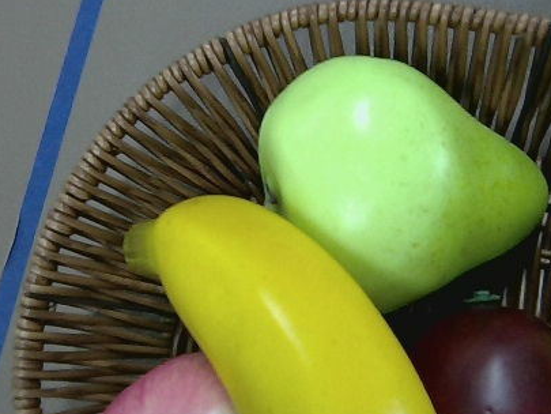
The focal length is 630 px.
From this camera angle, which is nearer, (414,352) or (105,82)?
(414,352)

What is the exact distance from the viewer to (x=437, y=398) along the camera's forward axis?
16.9 cm

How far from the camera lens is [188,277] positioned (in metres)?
0.158

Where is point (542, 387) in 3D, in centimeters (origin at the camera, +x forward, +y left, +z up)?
(16.4, -7.1, -4.8)

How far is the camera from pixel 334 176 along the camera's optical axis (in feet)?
0.546

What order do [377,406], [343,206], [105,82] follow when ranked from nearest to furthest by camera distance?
[377,406] → [343,206] → [105,82]

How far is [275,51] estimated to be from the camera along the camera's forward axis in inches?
8.30

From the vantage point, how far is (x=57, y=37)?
27.5 centimetres

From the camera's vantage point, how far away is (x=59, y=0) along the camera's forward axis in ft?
0.908

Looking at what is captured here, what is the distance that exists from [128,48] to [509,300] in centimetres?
18.0

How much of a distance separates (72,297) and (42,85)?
0.102m

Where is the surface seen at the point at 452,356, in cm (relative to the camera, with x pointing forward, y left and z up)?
(17.4, -5.0, -4.2)

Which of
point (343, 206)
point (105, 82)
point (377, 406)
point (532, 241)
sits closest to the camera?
point (377, 406)

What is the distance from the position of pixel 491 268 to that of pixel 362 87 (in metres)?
0.083

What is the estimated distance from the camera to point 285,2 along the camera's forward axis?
25.2 centimetres

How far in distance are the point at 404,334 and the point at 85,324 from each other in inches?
4.42

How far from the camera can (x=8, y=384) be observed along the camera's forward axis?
0.261 meters

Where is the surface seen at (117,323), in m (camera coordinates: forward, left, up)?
(0.232, 0.058, -0.043)

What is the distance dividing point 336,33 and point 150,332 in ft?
0.433

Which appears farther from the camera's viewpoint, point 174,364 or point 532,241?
point 532,241

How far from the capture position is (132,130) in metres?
0.218

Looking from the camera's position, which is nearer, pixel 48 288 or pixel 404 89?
pixel 404 89

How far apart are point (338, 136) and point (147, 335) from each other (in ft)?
0.391
